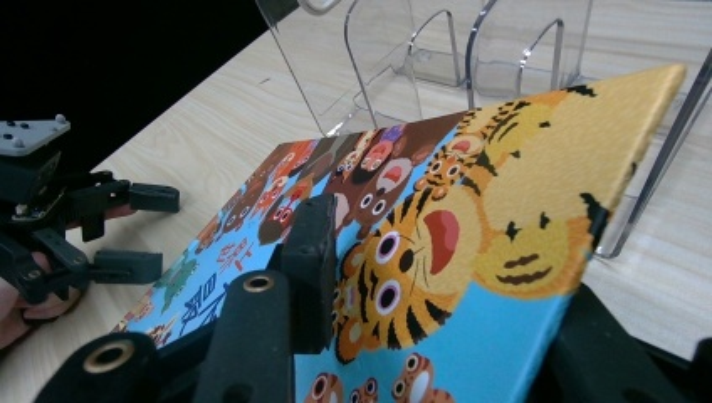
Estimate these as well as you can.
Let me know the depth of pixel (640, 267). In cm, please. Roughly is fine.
19 cm.
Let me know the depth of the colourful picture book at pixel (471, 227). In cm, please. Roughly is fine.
8 cm.
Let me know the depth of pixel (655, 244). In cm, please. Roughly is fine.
20 cm.
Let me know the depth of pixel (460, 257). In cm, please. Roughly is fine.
7 cm.
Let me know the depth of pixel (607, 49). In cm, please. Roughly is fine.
30 cm.
